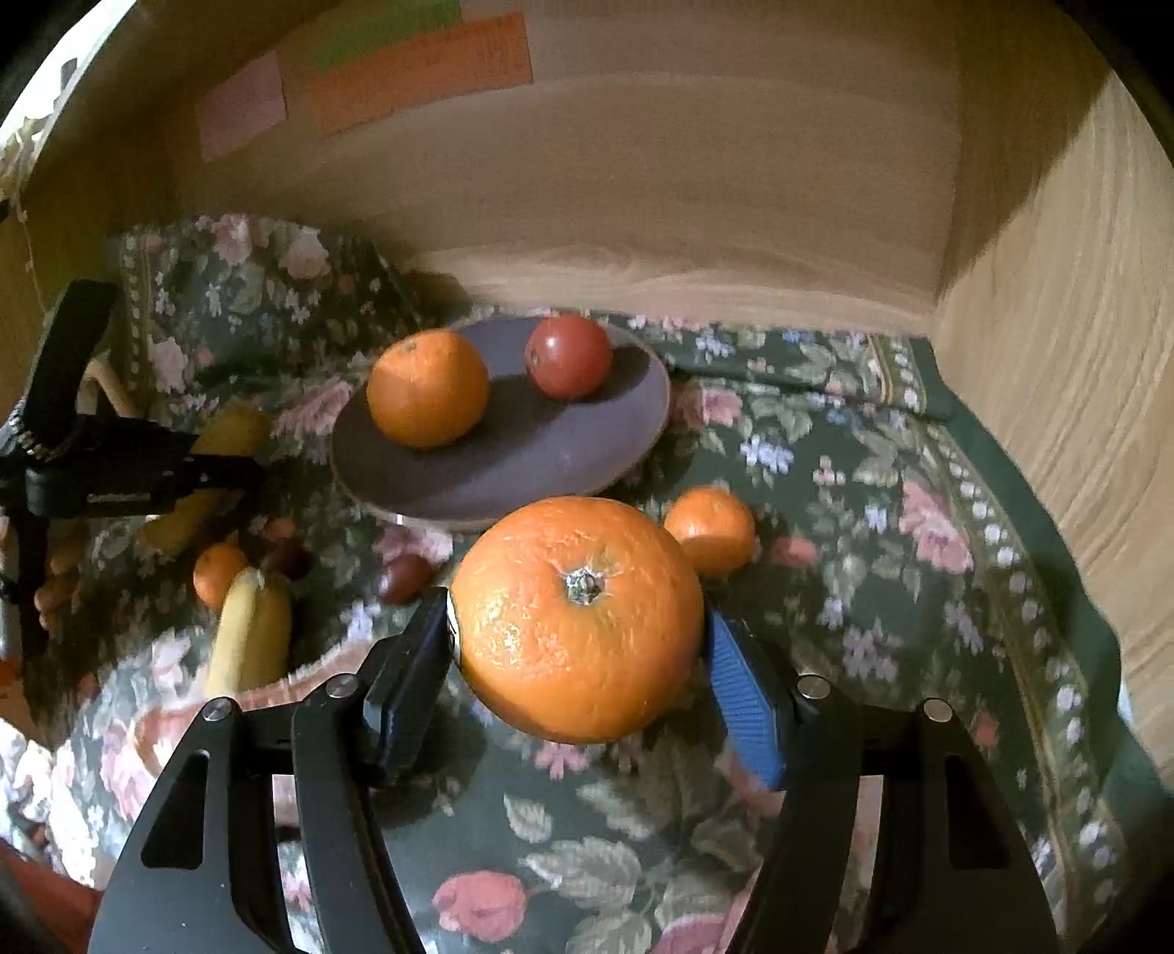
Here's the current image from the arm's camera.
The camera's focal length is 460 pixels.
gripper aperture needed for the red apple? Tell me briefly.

The red apple has a width of 0.047 m.

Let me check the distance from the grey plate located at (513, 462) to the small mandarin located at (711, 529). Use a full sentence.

A string stretched from the grey plate to the small mandarin would measure 0.107 m.

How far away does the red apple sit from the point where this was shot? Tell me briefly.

The scene depth at the red apple is 0.233 m.

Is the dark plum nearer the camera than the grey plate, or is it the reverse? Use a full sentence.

Comparing the dark plum with the grey plate, the nearer to the camera is the dark plum.

